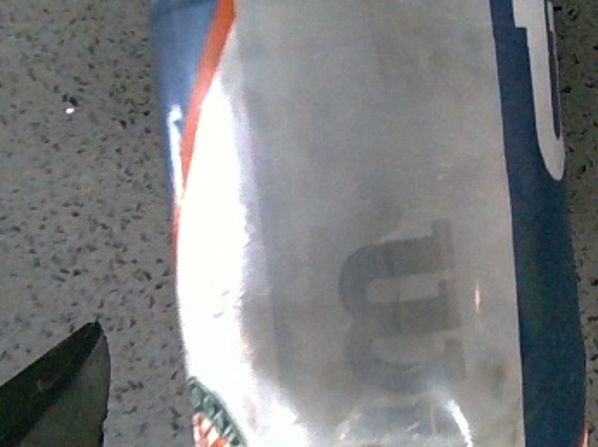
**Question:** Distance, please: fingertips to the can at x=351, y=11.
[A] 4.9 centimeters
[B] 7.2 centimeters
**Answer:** A

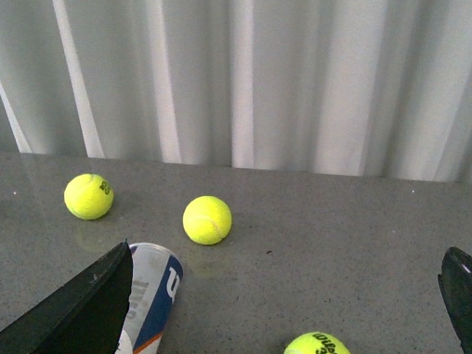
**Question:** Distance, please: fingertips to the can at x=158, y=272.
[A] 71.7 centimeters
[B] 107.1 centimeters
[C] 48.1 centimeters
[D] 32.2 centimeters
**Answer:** D

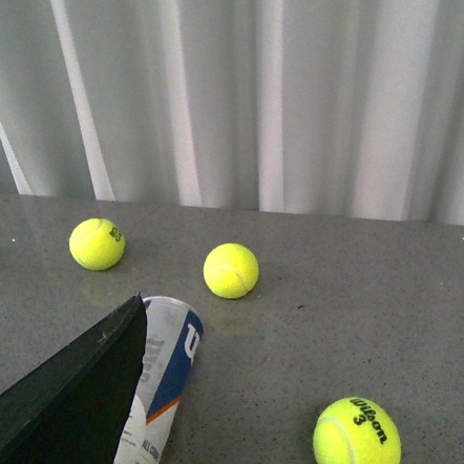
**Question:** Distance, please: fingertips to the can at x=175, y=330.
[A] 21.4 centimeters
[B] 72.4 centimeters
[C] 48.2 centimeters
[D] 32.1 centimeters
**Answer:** D

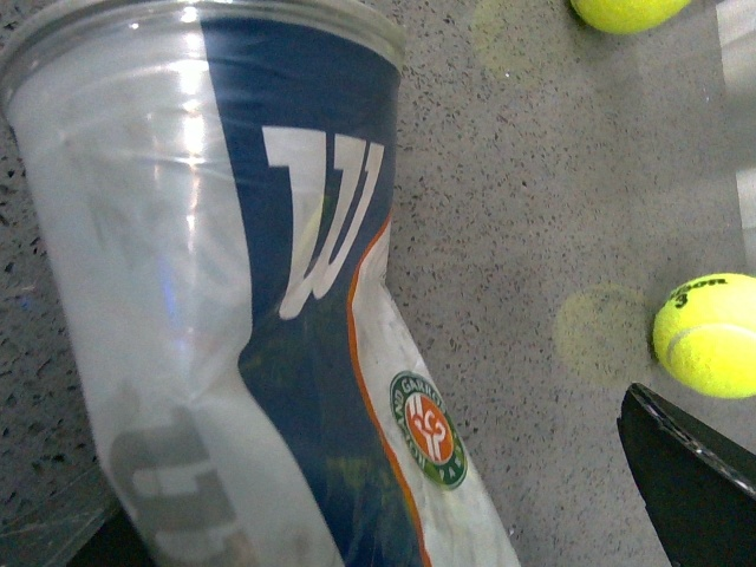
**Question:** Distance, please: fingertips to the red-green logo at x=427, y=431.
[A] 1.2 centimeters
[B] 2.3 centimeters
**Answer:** B

